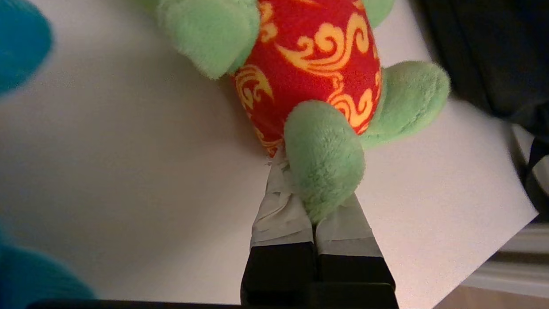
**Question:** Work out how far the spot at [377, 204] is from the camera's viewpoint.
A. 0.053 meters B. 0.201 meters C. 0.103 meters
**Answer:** B

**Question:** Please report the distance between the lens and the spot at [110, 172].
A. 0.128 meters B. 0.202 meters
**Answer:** A

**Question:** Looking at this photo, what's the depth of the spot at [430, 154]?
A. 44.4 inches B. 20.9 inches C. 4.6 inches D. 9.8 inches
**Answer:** D

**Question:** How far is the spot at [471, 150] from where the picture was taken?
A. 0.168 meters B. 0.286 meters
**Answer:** B

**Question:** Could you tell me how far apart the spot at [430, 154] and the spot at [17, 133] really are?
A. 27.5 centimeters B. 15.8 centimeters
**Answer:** A

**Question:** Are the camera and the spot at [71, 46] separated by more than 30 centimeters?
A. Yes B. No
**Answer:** B

